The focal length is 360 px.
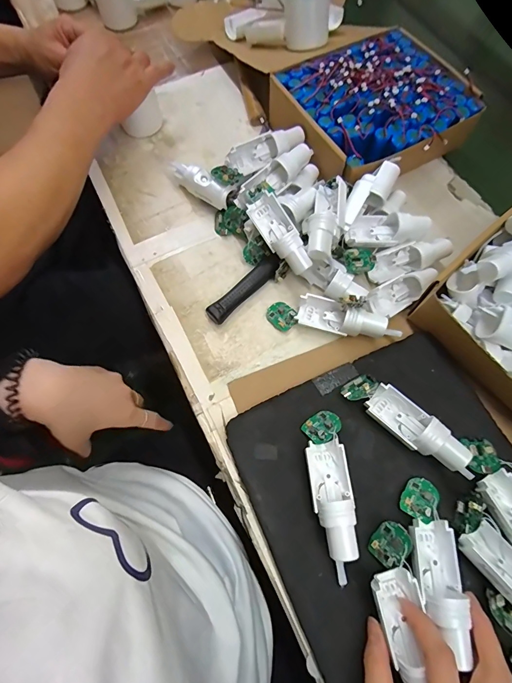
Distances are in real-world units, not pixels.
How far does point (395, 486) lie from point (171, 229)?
14.90 inches

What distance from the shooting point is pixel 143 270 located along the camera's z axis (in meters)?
0.428

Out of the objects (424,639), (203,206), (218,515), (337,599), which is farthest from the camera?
(203,206)

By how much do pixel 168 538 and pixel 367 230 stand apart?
38.7cm

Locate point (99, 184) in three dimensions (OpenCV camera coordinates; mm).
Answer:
(-206, -206, 472)

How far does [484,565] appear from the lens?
0.284 m

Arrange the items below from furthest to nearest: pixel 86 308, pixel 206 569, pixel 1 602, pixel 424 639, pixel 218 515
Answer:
pixel 86 308, pixel 218 515, pixel 206 569, pixel 424 639, pixel 1 602

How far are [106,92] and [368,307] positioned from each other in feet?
1.260

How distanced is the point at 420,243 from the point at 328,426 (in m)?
0.235

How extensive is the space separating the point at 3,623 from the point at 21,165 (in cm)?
37.1

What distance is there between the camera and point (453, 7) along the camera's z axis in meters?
0.945

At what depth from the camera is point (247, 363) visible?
383 mm

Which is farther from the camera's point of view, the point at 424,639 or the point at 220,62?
the point at 220,62

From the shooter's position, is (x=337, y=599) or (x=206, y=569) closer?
(x=337, y=599)

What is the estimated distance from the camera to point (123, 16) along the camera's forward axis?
601 millimetres

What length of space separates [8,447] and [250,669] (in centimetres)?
32.3

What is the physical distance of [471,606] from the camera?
0.267 m

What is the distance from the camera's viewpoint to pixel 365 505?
321 millimetres

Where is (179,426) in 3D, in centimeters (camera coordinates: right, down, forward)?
(-12.4, 13.9, 58.5)

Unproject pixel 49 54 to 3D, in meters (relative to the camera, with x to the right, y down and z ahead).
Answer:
(-0.284, -0.395, 0.495)

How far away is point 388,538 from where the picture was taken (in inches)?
11.81

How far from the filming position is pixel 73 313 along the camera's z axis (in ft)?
1.774
